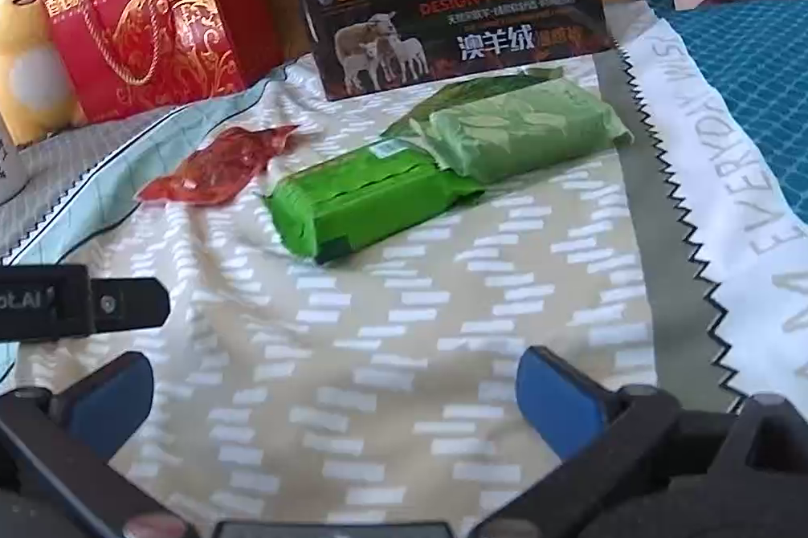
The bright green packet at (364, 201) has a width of 67 mm.
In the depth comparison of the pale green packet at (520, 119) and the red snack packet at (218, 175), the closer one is the pale green packet.
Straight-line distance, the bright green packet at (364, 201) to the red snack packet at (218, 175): 128 mm.
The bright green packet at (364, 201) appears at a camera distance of 214 mm.
